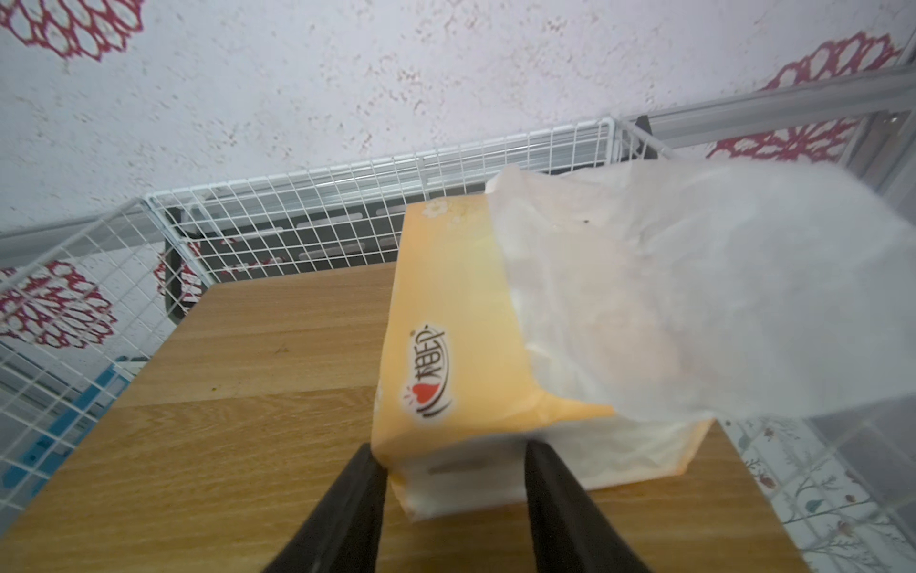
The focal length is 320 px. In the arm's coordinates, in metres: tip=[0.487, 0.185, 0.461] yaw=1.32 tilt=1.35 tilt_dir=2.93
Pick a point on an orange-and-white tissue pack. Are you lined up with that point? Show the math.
Orange-and-white tissue pack: at (618, 303)
Where the gripper would land if lowered vertically: (456, 463)
Offset right in the picture ≈ 0.054 m
Offset up in the picture ≈ 0.029 m
Picture right, in the arm's axes = (cos(yaw), sin(yaw)) = (cos(1.32), sin(1.32)) = (0.248, 0.969)
Picture up, in the arm's axes = (-sin(yaw), cos(yaw)) = (-0.969, 0.248)
Move = offset right × picture right + offset up × picture up = 0.054 × (0.248, 0.969) + 0.029 × (-0.969, 0.248) = (-0.015, 0.060) m
Target = tip + move = (0.487, 0.185) + (-0.015, 0.060) = (0.472, 0.245) m
Distance to move = √((-0.015)² + 0.060²) = 0.062 m
Lined up (within 0.02 m)? 0.062 ≥ 0.02, so no
